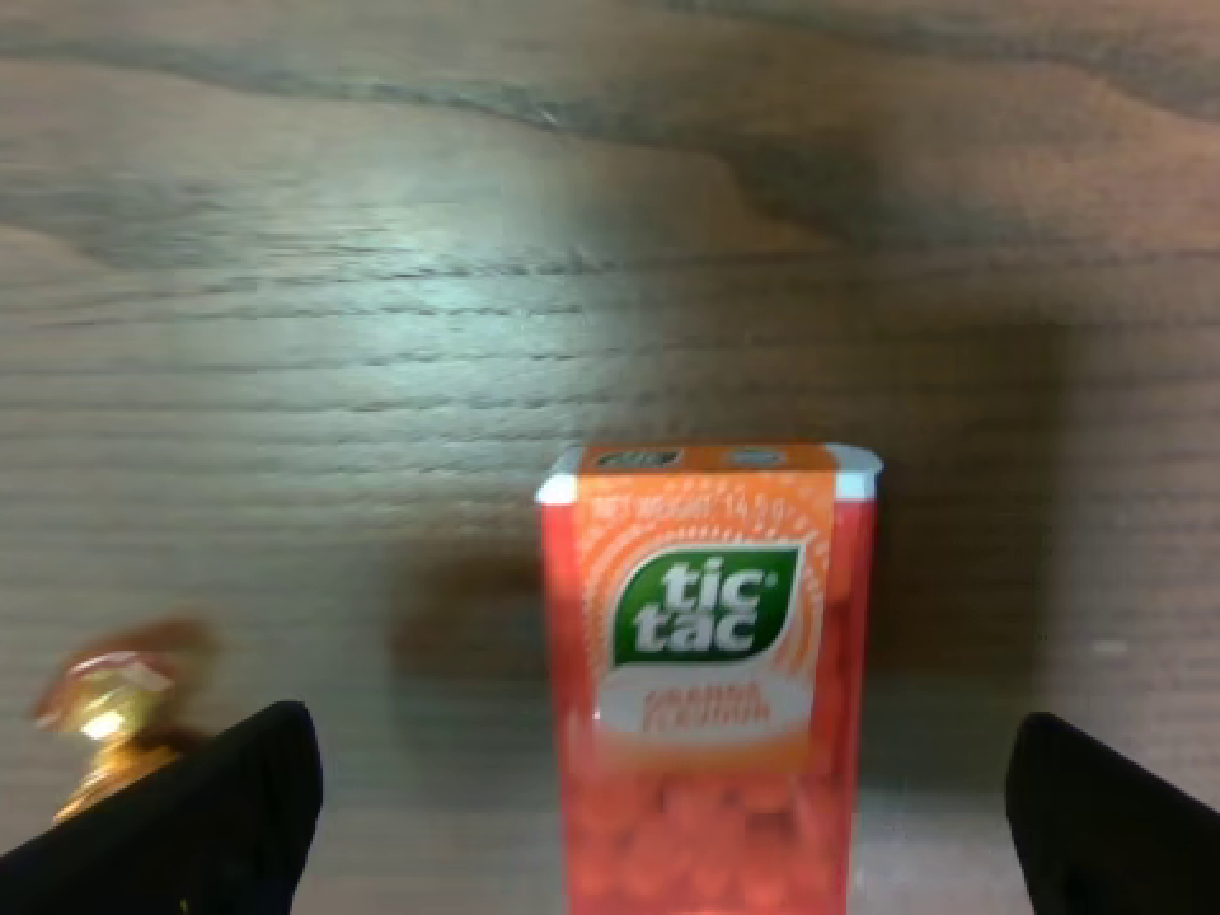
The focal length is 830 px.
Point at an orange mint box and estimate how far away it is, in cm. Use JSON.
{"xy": [705, 535], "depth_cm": 9.3}
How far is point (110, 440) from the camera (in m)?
0.101
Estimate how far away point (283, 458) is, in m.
0.102
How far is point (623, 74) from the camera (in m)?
0.092
